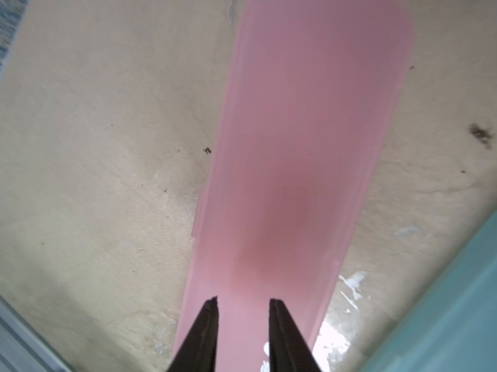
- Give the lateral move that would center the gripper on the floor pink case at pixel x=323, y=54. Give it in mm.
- Right: 39 mm
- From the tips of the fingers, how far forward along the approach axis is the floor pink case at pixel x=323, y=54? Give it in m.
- 0.062 m
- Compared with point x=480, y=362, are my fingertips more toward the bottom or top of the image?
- Top
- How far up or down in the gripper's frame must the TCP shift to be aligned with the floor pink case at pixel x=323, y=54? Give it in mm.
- Up: 95 mm
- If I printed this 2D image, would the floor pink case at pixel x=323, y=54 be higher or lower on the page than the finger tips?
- Higher
